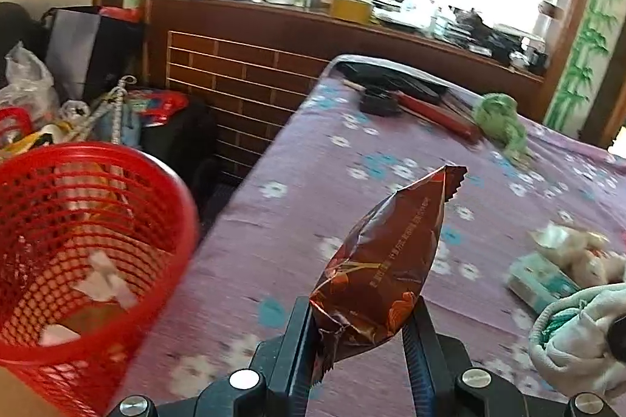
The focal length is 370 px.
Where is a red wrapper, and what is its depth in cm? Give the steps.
Pixel: (368, 290)
Edges: (340, 248), (421, 290)
Apparent size = sqrt((421 - 340)^2 + (290 - 248)^2) = 91 px
Physical size ≈ 2.7 cm
Distance = focal length * physical size / apparent size = 370 * 2.7 / 91 = 11.0 cm
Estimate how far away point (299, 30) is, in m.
0.858
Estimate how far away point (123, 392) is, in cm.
15.1
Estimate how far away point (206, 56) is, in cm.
94.8
